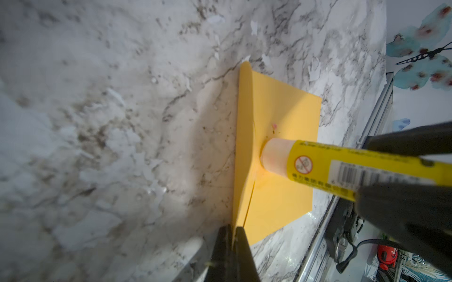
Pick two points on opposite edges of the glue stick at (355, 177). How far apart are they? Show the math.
True span ≈ 2.1 cm
Edge pixels: (352, 200), (359, 149)
Apparent span = √((359 - 352)² + (200 - 149)²) = 51 px
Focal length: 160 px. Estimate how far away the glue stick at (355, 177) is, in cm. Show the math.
Depth = focal length · true span / apparent span = 160 · 2.1 / 51 = 6.6 cm
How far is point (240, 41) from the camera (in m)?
0.090
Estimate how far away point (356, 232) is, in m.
0.247
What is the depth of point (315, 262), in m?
0.194
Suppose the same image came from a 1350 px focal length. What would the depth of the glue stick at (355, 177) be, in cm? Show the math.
Depth = focal length · true span / apparent span = 1350 · 2.1 / 51 = 55.6 cm
